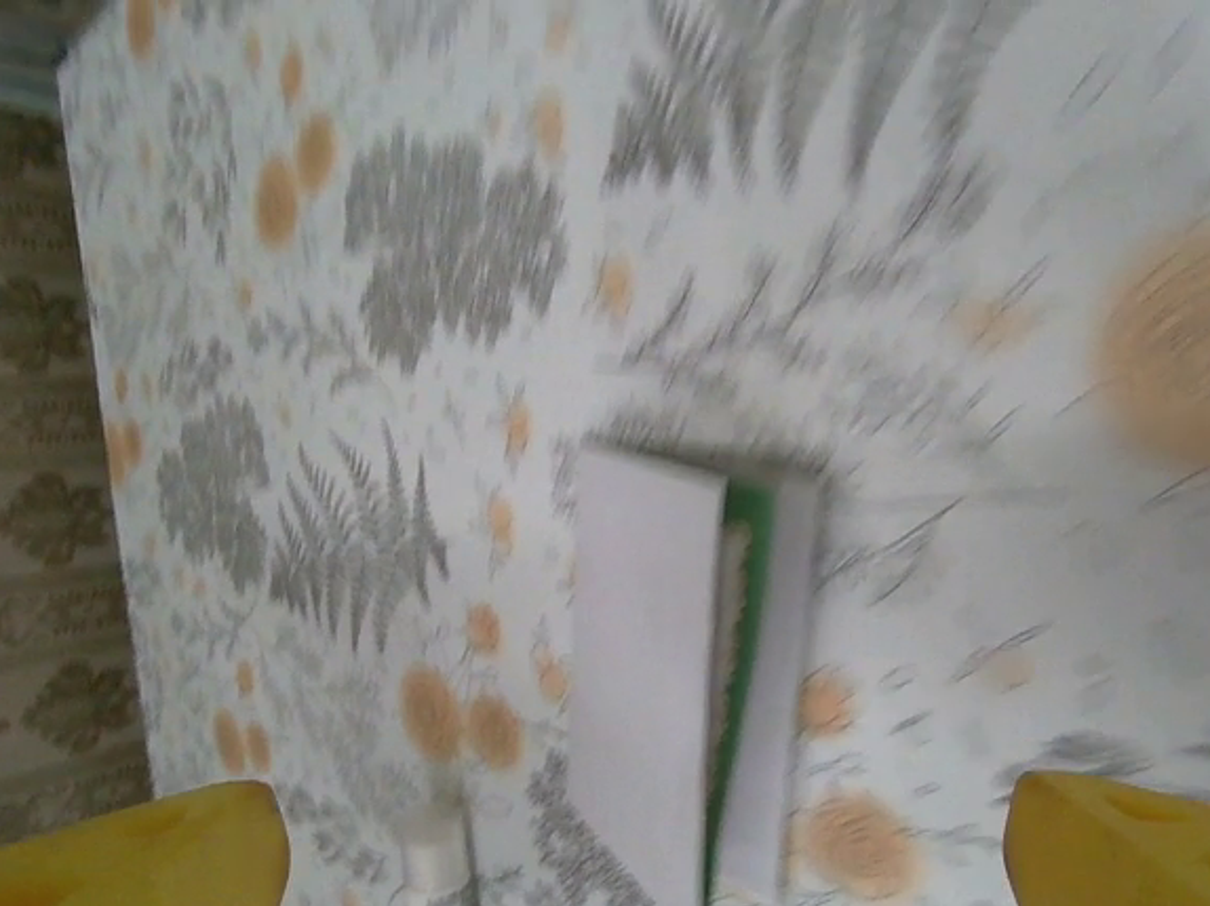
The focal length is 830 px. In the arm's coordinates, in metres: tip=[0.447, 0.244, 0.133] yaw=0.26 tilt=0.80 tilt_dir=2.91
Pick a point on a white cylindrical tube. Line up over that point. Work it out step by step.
White cylindrical tube: at (441, 890)
Spot straight below the gripper: (1004, 621)
Offset right in the picture ≈ -0.197 m
Offset up in the picture ≈ -0.130 m
Picture right, in the arm's axes = (cos(yaw), sin(yaw)) = (cos(0.26), sin(0.26)) = (0.966, 0.257)
Picture up, in the arm's axes = (-sin(yaw), cos(yaw)) = (-0.257, 0.966)
Move = offset right × picture right + offset up × picture up = -0.197 × (0.966, 0.257) + (-0.130) × (-0.257, 0.966) = (-0.157, -0.176) m
Target = tip + move = (0.447, 0.244) + (-0.157, -0.176) = (0.290, 0.068) m
Distance to move = √((-0.157)² + (-0.176)²) = 0.236 m
Already lined up (within 0.02 m)? 0.236 ≥ 0.02, so no
